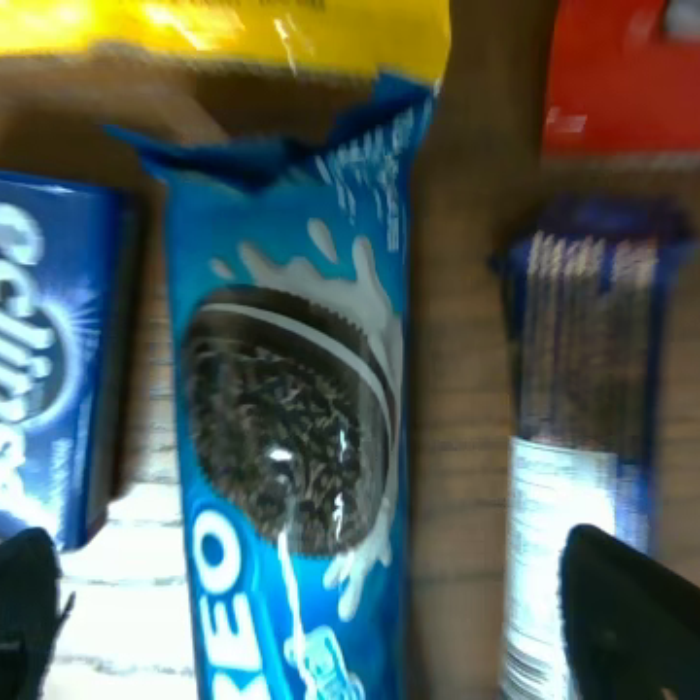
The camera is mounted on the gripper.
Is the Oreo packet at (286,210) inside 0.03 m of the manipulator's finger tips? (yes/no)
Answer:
no
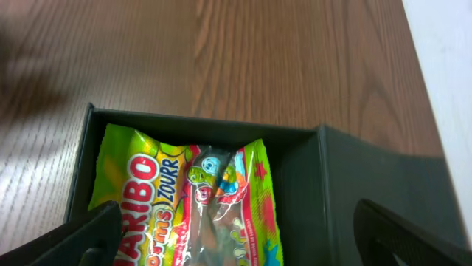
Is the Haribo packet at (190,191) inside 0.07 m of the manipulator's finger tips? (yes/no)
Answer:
no
